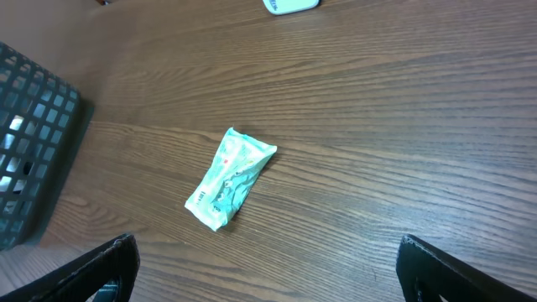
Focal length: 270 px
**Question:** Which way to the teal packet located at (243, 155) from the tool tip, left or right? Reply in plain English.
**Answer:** Confirmed: left.

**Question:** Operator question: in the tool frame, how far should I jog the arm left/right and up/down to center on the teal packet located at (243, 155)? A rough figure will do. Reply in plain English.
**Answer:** Go 0.03 m left and 0.07 m down.

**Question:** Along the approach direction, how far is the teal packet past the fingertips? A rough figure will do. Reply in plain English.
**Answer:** Estimated 0.23 m.

